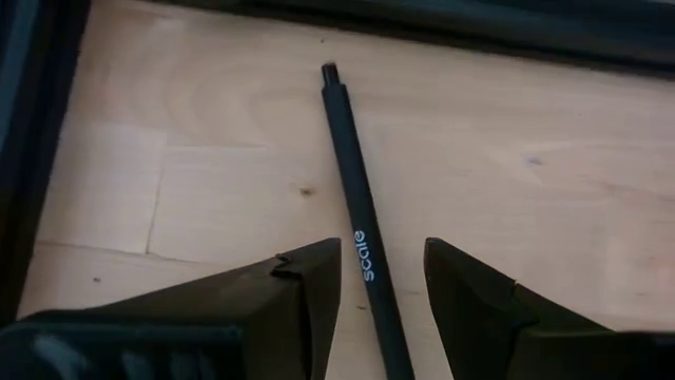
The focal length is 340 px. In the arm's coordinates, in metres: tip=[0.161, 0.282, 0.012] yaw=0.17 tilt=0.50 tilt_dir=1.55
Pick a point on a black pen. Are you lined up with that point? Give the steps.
Black pen: at (348, 181)
Where the gripper would land: (364, 252)
Error right in the image ≈ -0.006 m
Error up in the image ≈ 0.025 m
Image right, in the arm's axes = (cos(yaw), sin(yaw)) = (cos(0.17), sin(0.17)) = (0.986, 0.169)
Image up, in the arm's axes = (-sin(yaw), cos(yaw)) = (-0.169, 0.986)
Move = error right × image right + error up × image up = -0.006 × (0.986, 0.169) + 0.025 × (-0.169, 0.986) = (-0.010, 0.024) m
New position = tip + move = (0.161, 0.282) + (-0.010, 0.024) = (0.151, 0.306) m
Distance to move = √((-0.010)² + 0.024²) = 0.026 m
Lined up (within 0.02 m)? 0.026 ≥ 0.02, so no
